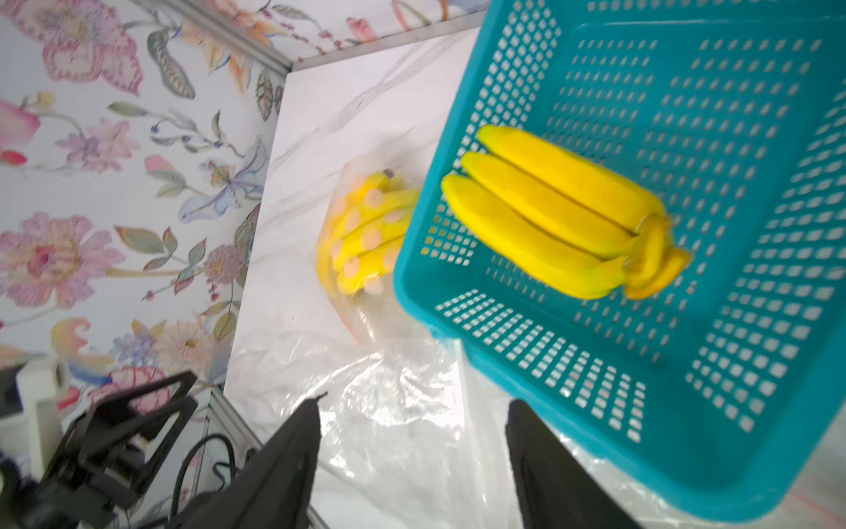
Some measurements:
Q1. I need to know which of the banana located at <553, 261> and the teal basket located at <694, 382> is closer to the gripper fingertips.
A1. the banana

